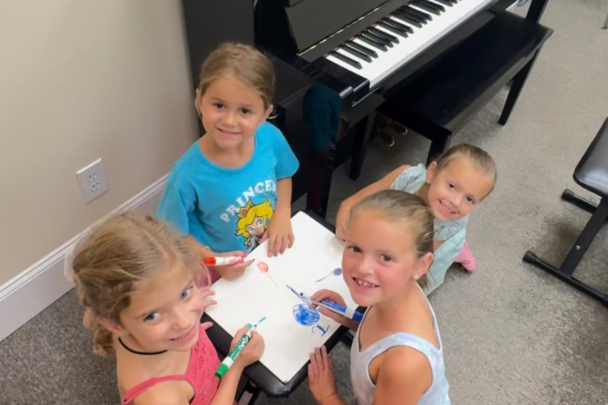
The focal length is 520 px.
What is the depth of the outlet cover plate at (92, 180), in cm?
159.2
